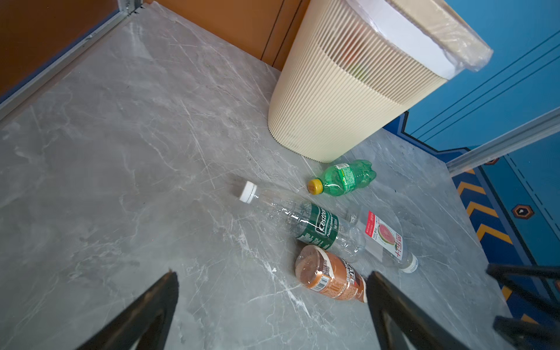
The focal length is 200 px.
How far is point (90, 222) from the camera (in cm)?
24.7
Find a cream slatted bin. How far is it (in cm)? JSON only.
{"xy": [366, 62], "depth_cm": 25.7}
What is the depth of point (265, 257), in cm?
31.7
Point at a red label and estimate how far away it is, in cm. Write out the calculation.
Location: (370, 226)
Edge pixels: (368, 235), (372, 213)
Size in pixels = sqrt((372 - 368)^2 + (235 - 213)^2) = 22 px
True size: about 4.5 cm
Depth = focal length * true size / size in pixels = 200 * 4.5 / 22 = 40.9 cm
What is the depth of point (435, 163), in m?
0.752
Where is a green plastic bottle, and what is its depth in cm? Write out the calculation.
Location: (343, 178)
Edge pixels: (336, 164), (345, 192)
Size in pixels = sqrt((345 - 336)^2 + (192 - 164)^2) = 29 px
True size: about 5.8 cm
Depth = focal length * true size / size in pixels = 200 * 5.8 / 29 = 40.0 cm
